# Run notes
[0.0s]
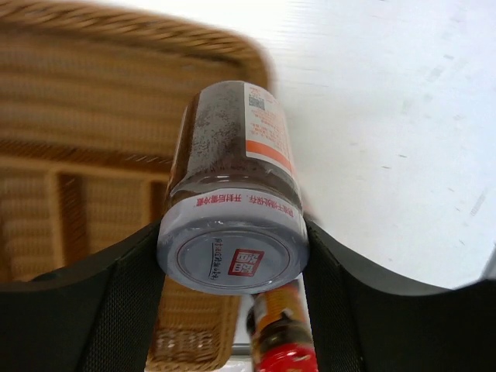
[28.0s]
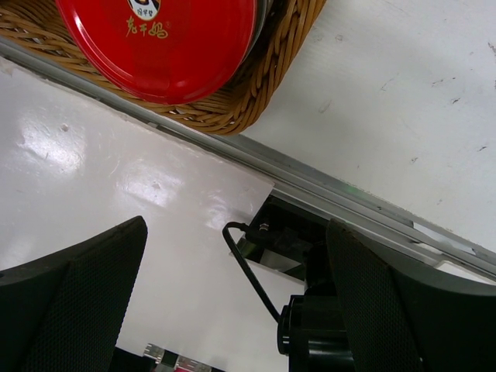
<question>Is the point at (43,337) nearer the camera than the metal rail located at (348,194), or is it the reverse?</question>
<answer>Between the metal rail located at (348,194) and the point at (43,337), the nearer to the camera turns out to be the point at (43,337).</answer>
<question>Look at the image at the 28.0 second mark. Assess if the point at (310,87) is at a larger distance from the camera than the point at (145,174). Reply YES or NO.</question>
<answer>NO</answer>
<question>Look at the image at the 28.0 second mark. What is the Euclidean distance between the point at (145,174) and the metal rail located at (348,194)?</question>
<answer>The actual distance between the point at (145,174) and the metal rail located at (348,194) is close to 21.4 centimeters.</answer>
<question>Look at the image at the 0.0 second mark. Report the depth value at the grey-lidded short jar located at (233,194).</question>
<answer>The estimated depth of the grey-lidded short jar located at (233,194) from the camera is 11.2 centimeters.</answer>
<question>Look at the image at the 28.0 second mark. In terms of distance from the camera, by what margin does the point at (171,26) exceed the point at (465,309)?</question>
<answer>Behind the point at (465,309), at a greater camera distance, sits the point at (171,26), by 4.0 centimeters.</answer>
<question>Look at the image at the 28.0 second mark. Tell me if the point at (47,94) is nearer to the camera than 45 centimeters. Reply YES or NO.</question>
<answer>YES</answer>
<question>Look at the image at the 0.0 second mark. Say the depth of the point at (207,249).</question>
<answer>Relative to the camera, the point at (207,249) sits at a depth of 11.7 centimeters.</answer>
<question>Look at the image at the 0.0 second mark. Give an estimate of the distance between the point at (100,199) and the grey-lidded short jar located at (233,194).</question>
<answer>The estimated distance from the grey-lidded short jar located at (233,194) to the point at (100,199) is 27.8 centimeters.</answer>
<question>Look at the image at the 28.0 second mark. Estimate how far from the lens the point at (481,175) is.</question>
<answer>The depth of the point at (481,175) is 25.8 centimeters.</answer>
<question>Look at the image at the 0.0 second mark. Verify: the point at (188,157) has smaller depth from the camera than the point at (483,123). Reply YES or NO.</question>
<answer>YES</answer>
